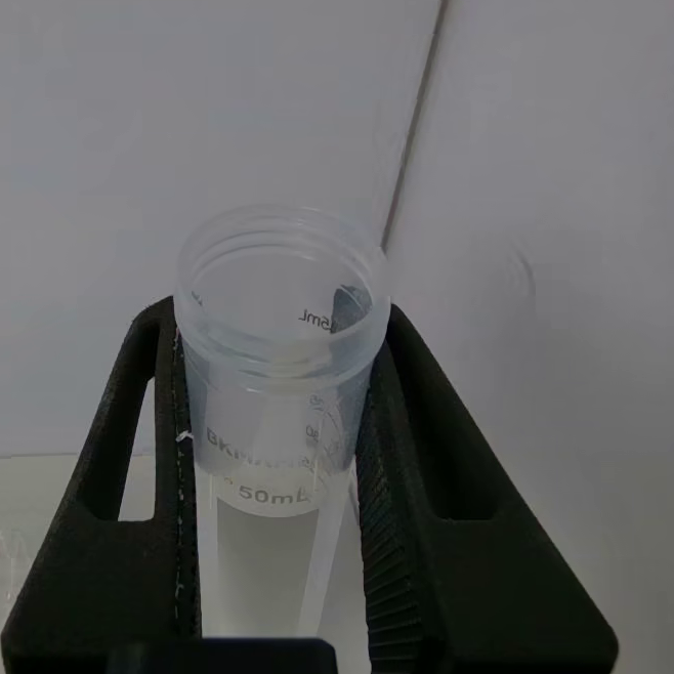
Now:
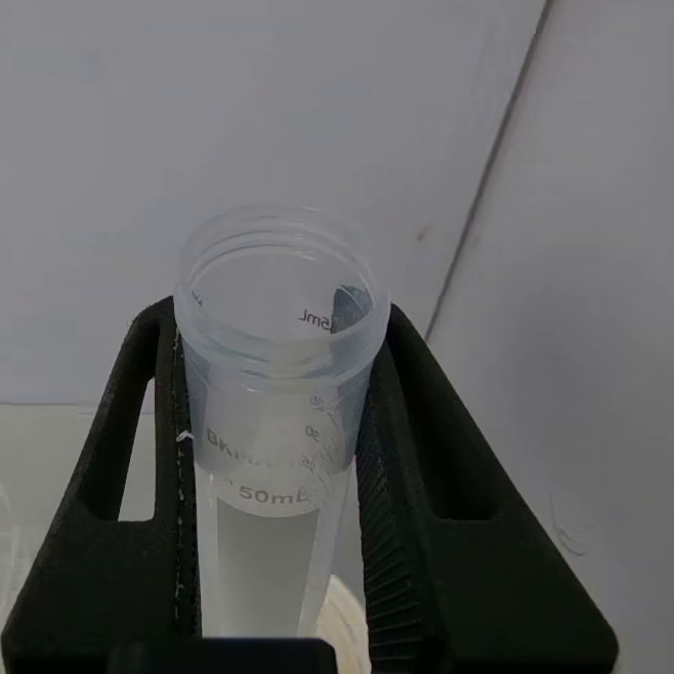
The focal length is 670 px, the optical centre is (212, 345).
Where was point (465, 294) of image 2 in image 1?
hidden
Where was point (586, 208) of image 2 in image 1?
[437, 308]
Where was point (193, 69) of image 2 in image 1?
[144, 196]
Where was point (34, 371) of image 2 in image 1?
[22, 428]
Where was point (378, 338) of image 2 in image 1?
on the gripper
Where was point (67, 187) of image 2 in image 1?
[47, 285]
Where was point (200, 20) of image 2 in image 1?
[148, 163]
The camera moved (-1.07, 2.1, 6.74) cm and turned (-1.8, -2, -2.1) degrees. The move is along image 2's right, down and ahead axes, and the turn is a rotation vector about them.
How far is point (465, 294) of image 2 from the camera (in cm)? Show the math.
Match in image 1: hidden, so can't triangulate
Estimated depth ~ 28.7 cm
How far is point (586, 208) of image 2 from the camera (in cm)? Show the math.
Match in image 1: (437, 308)
Lens distortion: small
Without the rotation = (437, 308) rotated by (1.8, 2, 2.1) degrees = (465, 295)
Disparity in x = 465 - 586 = -121 px
Pixels from centre = 465 - 212 = 253 px
Depth = (focal length * move right - pixels from centre * move ahead) / disparity = (670 * (-1.07) - 253 * 6.74) / (-121) = (-716.9 - 1705.22) / (-121) = -2422.12 / (-121) = 20.0 cm
